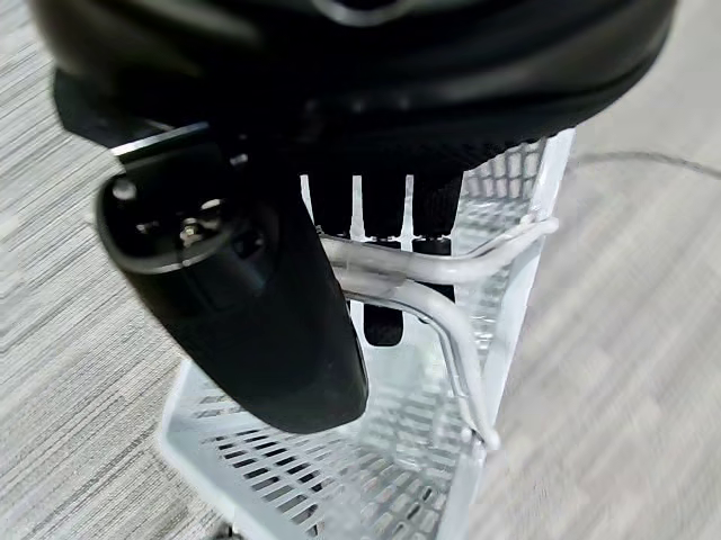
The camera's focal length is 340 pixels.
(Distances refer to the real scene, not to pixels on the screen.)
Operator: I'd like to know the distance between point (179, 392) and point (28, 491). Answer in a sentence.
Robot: Between point (179, 392) and point (28, 491), the distance is 48.5 cm.
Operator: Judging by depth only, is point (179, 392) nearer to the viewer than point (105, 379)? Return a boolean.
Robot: True
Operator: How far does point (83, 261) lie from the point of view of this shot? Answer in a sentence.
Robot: From the lens, point (83, 261) is about 66.3 cm away.
